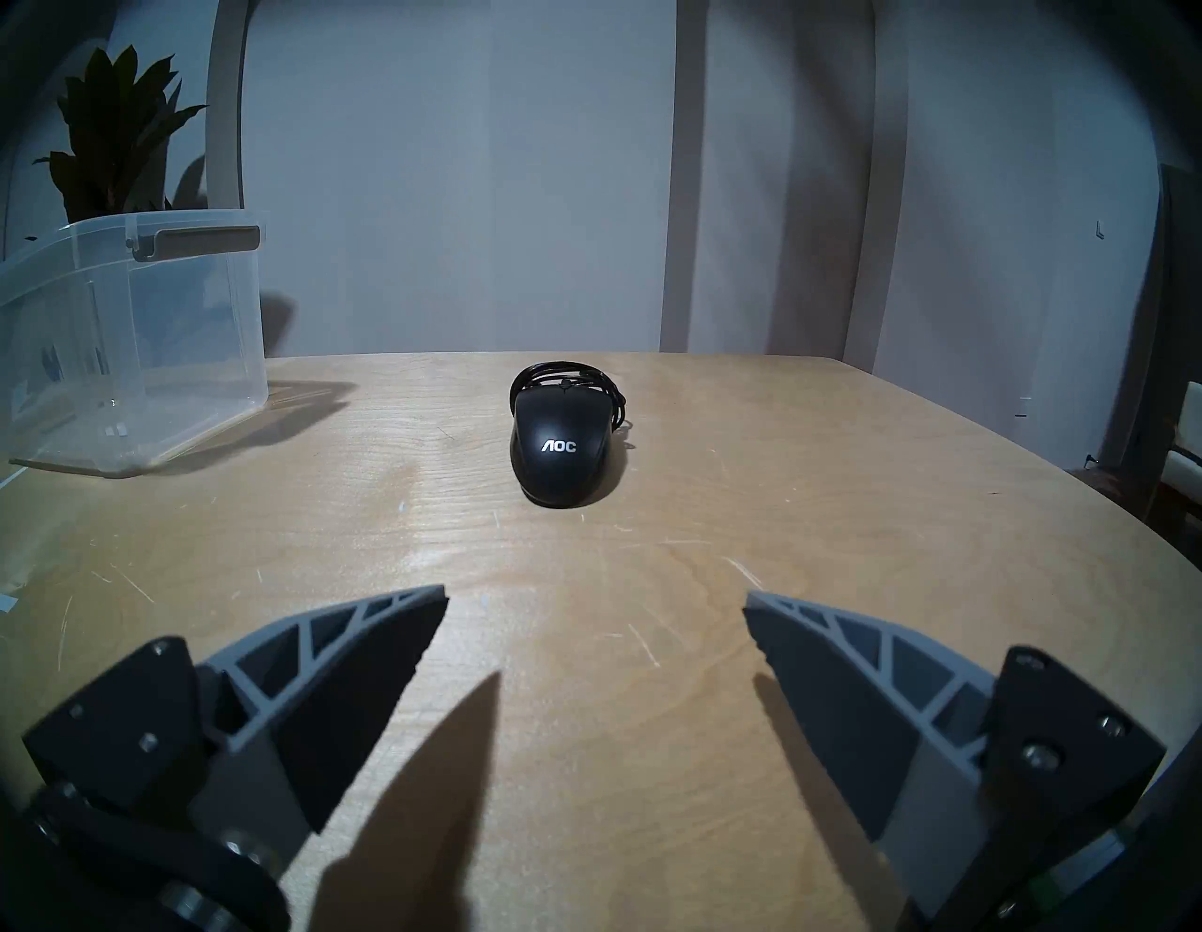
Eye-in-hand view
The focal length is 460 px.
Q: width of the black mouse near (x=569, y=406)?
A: About 5.3cm, judging by the image.
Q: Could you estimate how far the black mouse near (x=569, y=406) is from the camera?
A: Its depth is about 25.3cm.
